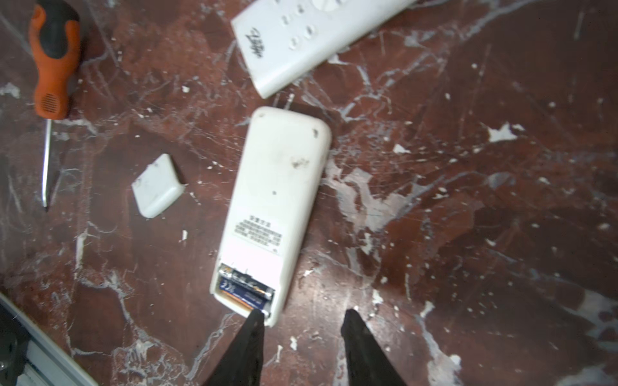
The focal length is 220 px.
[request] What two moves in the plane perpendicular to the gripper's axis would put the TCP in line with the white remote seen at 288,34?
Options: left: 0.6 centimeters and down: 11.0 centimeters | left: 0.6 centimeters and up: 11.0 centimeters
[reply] left: 0.6 centimeters and up: 11.0 centimeters
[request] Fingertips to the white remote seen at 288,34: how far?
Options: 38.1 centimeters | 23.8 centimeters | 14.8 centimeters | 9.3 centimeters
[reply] 14.8 centimeters
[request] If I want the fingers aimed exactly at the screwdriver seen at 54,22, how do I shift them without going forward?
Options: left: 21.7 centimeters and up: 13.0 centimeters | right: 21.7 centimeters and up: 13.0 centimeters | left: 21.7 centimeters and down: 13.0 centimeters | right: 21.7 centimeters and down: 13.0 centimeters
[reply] left: 21.7 centimeters and up: 13.0 centimeters
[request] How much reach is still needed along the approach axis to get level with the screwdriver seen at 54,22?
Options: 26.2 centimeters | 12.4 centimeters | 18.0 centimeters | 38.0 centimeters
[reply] 18.0 centimeters
